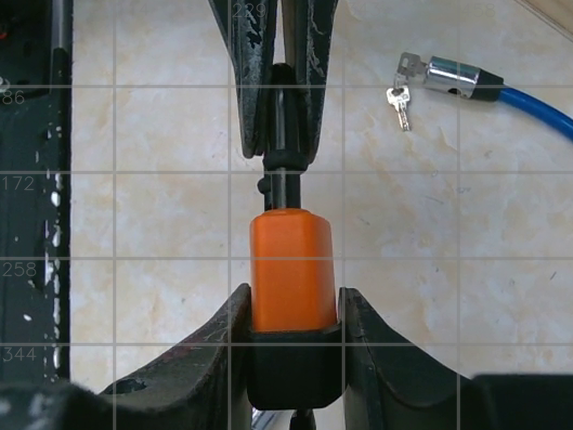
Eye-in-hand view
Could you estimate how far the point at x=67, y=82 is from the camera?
~16.9 inches
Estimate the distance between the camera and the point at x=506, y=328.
~12.7 inches
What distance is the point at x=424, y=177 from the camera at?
~14.4 inches
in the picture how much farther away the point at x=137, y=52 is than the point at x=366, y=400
~14.0 inches
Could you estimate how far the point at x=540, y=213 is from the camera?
~13.6 inches
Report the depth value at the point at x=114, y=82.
~16.6 inches
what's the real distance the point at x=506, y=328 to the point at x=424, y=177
~5.1 inches
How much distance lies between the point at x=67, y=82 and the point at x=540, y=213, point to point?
~16.3 inches
